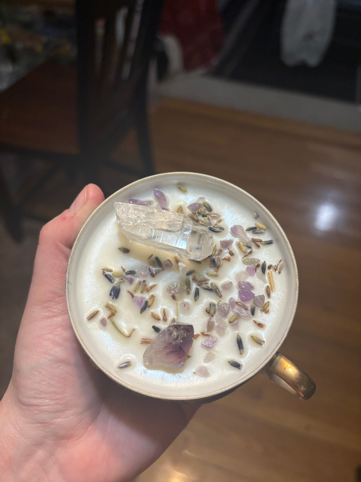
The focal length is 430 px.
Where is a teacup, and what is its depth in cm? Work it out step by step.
Pixel: (120, 347)
Endpoints: (76, 239), (315, 386)
Size in the image = √((315 - 76)² + (386 - 239)²) = 281 px
True size ≈ 11.6 cm
Depth = focal length × true size / size in the image = 430 × 11.6 / 281 = 17.8 cm
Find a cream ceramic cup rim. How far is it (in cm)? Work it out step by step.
Pixel: (231, 385)
Endpoints: (148, 177), (217, 394)
Size in the image = √((217 - 148)² + (394 - 177)²) = 228 px
True size ≈ 8.9 cm
Depth = focal length × true size / size in the image = 430 × 8.9 / 228 = 16.8 cm
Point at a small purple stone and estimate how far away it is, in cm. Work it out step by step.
Pixel: (170, 346)
Endpoints: (145, 365), (193, 328)
Size in the image = √((193 - 145)² + (365 - 328)²) = 61 px
True size ≈ 2.3 cm
Depth = focal length × true size / size in the image = 430 × 2.3 / 61 = 16.2 cm
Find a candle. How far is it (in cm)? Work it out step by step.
Pixel: (191, 299)
Endpoints: (79, 312), (291, 270)
Size in the image = √((291 - 79)² + (312 - 270)²) = 216 px
True size ≈ 9.0 cm
Depth = focal length × true size / size in the image = 430 × 9.0 / 216 = 17.9 cm
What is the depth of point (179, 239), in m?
0.177
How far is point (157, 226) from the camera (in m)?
0.180
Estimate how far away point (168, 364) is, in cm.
16.9
